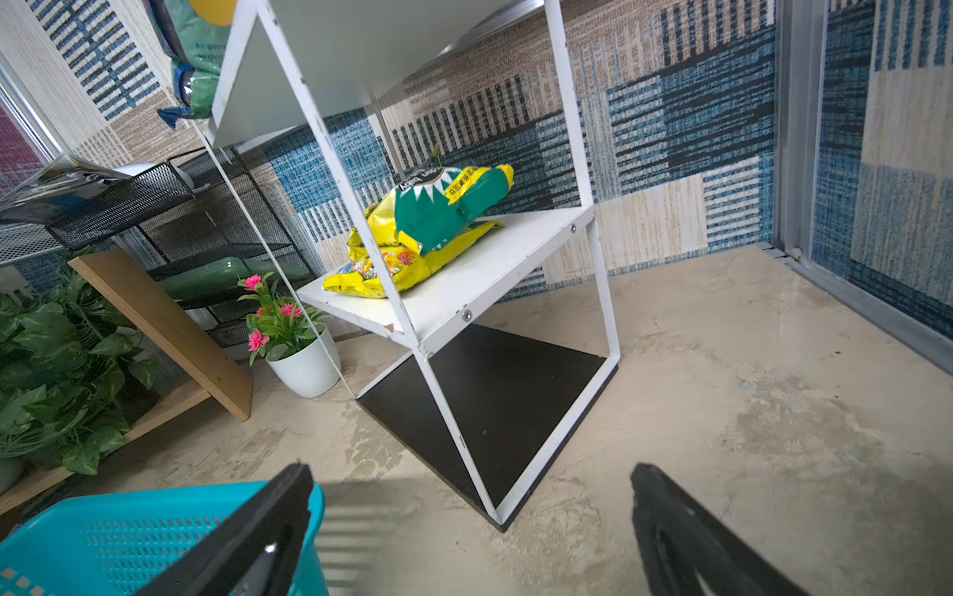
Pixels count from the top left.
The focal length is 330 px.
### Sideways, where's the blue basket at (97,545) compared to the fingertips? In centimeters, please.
left 34.8

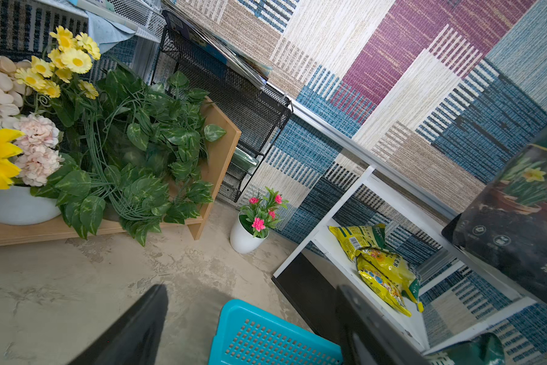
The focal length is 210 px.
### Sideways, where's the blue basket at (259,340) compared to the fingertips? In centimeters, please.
right 1.2

